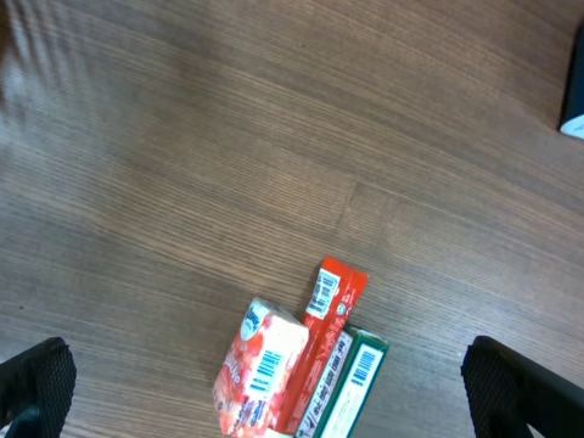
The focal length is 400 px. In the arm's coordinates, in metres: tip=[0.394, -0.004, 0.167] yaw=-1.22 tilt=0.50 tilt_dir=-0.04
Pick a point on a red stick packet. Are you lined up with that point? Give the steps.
Red stick packet: at (341, 281)
Going straight down, the gripper lands at: (215, 270)
Offset right in the image: about 0.087 m
Offset up in the image: about -0.009 m
Image right, in the arm's axes = (cos(yaw), sin(yaw)) = (cos(-1.22), sin(-1.22)) = (0.344, -0.939)
Image up, in the arm's axes = (-sin(yaw), cos(yaw)) = (0.939, 0.344)
Move = offset right * image right + offset up * image up = 0.087 * (0.344, -0.939) + (-0.009) * (0.939, 0.344) = (0.021, -0.085) m
New position = tip + move = (0.394, -0.004) + (0.021, -0.085) = (0.415, -0.089) m
Length of the move = sqrt(0.021^2 + (-0.085)^2) = 0.088 m
Lined up (within 0.02 m)? 0.088 >= 0.02, so no
